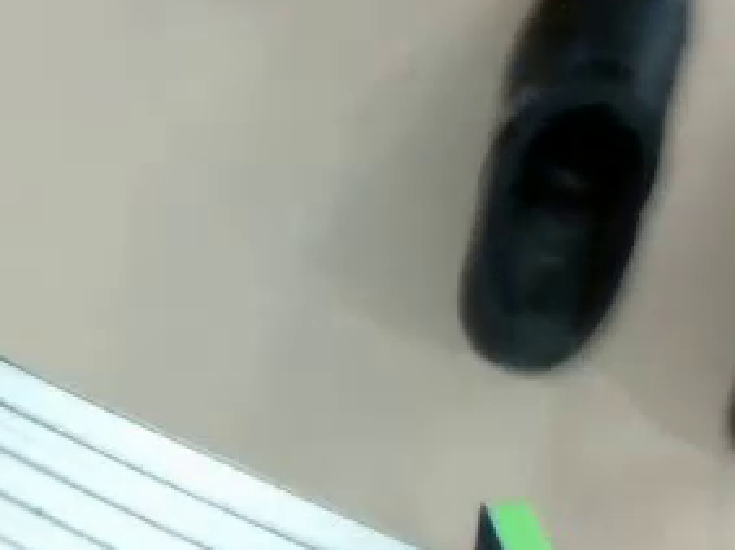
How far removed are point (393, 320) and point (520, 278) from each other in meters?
0.094

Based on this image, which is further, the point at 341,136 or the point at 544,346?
the point at 341,136

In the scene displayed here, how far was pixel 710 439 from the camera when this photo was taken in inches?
19.19

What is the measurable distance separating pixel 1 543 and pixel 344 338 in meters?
0.316

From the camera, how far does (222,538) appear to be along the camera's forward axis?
61.7cm

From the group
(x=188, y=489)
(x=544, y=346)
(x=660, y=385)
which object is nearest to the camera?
(x=544, y=346)

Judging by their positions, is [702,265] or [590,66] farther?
[702,265]

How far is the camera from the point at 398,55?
1.696 feet

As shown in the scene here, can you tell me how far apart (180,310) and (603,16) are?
27.3 cm

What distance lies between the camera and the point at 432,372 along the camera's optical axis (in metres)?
0.496

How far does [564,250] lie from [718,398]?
139 mm

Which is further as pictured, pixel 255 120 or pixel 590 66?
pixel 255 120

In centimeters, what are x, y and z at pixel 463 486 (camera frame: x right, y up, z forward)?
(5.2, -11.0, 48.8)

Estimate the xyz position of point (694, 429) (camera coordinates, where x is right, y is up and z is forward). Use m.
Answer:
(0.179, -0.082, 0.489)

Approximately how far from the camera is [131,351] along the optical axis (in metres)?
0.500

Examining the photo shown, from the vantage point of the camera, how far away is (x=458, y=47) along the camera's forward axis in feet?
1.694

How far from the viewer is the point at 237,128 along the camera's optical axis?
514 millimetres

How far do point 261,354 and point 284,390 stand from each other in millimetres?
23

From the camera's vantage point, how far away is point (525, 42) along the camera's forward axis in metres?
0.495

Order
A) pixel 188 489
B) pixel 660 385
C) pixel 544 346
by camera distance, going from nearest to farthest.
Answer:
pixel 544 346 < pixel 660 385 < pixel 188 489

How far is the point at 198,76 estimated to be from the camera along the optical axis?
1.701 feet

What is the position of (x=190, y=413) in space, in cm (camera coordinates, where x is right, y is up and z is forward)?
(-9.3, -7.5, 49.5)

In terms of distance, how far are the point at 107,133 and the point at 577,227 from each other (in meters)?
0.264
